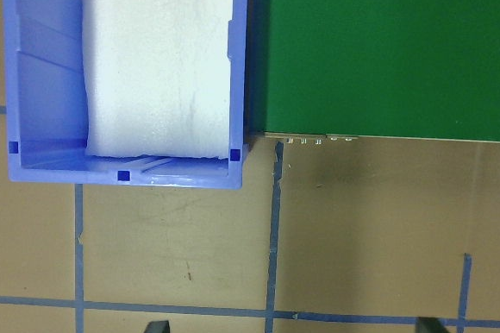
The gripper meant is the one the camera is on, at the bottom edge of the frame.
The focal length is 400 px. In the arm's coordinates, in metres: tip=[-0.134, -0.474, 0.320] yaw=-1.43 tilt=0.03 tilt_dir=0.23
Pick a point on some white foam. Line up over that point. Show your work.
White foam: pixel (157, 67)
Where the gripper would land: (271, 209)
Offset right in the image ≈ -0.120 m
Offset up in the image ≈ 0.164 m
Image right, in the arm's axes = (cos(yaw), sin(yaw)) = (cos(-1.43), sin(-1.43)) = (0.140, -0.990)
Image up, in the arm's axes = (-sin(yaw), cos(yaw)) = (0.990, 0.140)
Move = offset right * image right + offset up * image up = -0.120 * (0.140, -0.990) + 0.164 * (0.990, 0.140) = (0.146, 0.142) m
New position = tip + move = (-0.134, -0.474) + (0.146, 0.142) = (0.012, -0.332) m
Length of the move = sqrt(0.146^2 + 0.142^2) = 0.204 m
Lined up before moving (within 0.02 m)? 0.204 >= 0.02, so no
